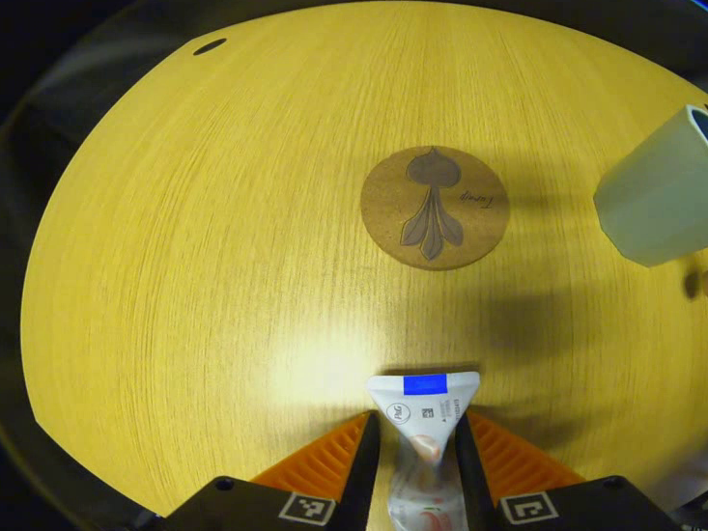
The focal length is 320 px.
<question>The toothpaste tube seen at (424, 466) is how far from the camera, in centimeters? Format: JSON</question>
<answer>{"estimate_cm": 10.4}</answer>
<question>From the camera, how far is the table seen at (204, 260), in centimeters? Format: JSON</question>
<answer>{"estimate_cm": 16.9}</answer>
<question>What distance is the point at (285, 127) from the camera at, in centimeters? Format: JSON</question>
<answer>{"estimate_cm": 19.0}</answer>
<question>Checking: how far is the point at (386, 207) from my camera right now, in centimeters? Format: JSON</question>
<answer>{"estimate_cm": 16.0}</answer>
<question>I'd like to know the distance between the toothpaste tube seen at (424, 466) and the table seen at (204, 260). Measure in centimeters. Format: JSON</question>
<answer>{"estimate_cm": 16.9}</answer>
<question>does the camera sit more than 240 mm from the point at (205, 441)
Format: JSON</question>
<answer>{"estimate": false}</answer>
